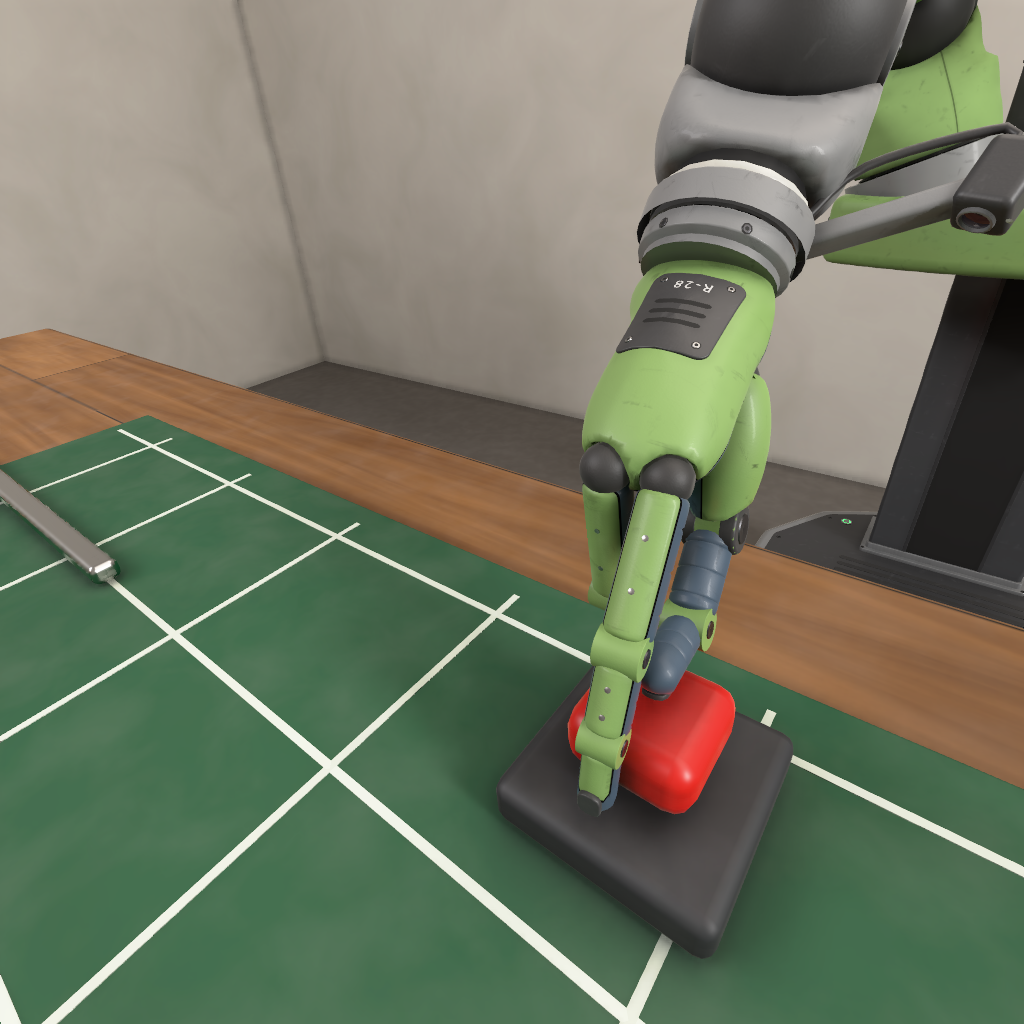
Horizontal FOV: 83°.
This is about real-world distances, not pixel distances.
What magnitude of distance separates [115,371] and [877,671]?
1005 millimetres

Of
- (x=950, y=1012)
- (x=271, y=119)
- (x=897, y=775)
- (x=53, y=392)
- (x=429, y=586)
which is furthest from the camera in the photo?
(x=271, y=119)

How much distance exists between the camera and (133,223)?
2.463 meters

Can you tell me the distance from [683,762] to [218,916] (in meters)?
0.178

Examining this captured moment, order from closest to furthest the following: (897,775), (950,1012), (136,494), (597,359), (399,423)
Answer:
(950,1012) < (897,775) < (136,494) < (597,359) < (399,423)

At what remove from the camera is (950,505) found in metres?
1.023

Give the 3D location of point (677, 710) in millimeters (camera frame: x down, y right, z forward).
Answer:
(71, 59, 204)

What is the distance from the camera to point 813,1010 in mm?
177

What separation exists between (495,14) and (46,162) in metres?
1.777

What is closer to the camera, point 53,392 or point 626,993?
point 626,993

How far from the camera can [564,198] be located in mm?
2029

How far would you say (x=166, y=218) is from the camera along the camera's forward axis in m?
2.554

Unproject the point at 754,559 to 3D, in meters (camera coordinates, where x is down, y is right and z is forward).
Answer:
(0.032, 0.162, 0.382)

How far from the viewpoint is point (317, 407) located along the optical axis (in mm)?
2754

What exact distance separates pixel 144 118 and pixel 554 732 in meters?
3.167

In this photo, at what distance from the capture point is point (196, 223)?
2.654 metres

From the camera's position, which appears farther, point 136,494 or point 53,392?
point 53,392

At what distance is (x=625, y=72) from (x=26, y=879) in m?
2.169

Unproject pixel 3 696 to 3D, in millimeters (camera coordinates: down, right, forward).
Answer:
(99, -274, 309)

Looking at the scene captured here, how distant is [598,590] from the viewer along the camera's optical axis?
223 mm

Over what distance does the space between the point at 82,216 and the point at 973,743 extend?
3.120 metres

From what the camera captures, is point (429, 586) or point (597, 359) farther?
point (597, 359)

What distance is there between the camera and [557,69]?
6.049ft
